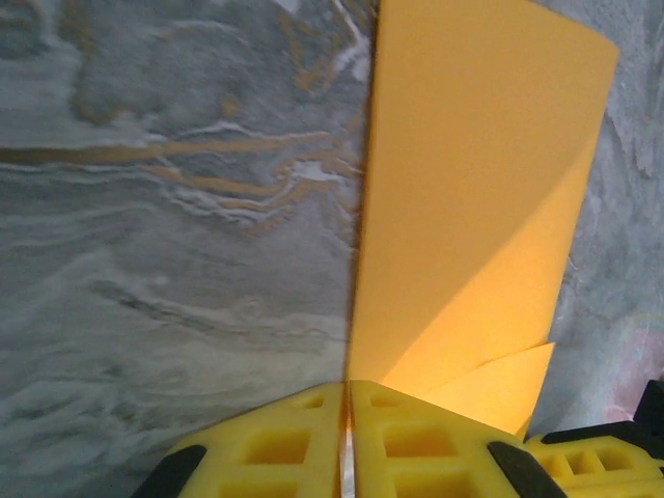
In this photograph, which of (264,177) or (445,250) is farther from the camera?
(445,250)

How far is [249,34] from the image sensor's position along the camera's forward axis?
0.204ft

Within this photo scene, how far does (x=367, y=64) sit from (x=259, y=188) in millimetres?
33

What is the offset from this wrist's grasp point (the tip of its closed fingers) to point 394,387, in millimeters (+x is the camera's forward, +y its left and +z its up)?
(9, -13, 0)

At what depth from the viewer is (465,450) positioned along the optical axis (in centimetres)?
6.1

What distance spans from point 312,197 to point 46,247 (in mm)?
42

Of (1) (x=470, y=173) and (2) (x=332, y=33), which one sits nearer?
(2) (x=332, y=33)

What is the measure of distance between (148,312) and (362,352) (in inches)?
1.93

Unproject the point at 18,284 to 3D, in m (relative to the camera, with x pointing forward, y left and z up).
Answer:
(0.051, 0.040, -0.004)

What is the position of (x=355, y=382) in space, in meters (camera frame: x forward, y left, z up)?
(0.087, -0.004, -0.028)

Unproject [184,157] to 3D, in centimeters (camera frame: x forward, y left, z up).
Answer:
(6.0, 2.3, 1.4)

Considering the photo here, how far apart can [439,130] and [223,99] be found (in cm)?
5.1

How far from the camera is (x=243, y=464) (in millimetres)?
62

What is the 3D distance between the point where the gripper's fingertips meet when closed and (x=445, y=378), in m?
0.04

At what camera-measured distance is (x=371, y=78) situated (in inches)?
3.11

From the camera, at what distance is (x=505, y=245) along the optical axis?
122 millimetres

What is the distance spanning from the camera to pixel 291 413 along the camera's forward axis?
0.07 metres

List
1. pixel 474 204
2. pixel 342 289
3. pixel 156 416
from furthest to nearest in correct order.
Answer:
pixel 474 204, pixel 342 289, pixel 156 416

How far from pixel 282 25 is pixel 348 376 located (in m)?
0.07

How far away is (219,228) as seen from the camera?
0.07 meters

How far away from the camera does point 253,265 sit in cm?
7.2

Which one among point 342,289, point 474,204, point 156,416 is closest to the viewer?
point 156,416

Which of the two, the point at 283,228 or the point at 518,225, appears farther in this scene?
the point at 518,225

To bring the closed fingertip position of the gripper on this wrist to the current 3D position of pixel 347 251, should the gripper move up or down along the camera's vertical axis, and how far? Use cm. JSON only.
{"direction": "up", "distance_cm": 3.5}

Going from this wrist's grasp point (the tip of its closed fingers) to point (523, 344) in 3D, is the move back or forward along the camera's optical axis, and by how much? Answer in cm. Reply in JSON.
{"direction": "forward", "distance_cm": 5.1}

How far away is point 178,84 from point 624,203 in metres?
0.20

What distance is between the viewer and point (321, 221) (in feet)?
0.26
